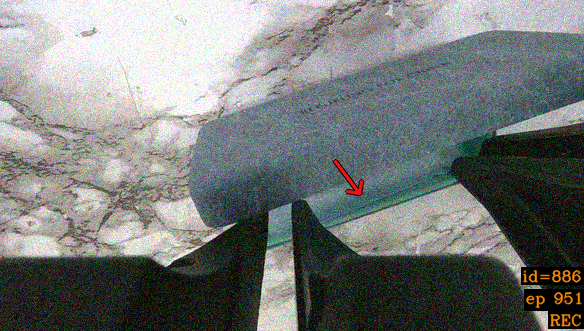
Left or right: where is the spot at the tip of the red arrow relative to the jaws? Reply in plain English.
In this image, the spot at the tip of the red arrow sits on the gripper's right.

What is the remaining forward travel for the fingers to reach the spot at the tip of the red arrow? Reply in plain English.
Counting only the direction the gripper points, the spot at the tip of the red arrow is ahead of the jaw tips by 0.029 meters.

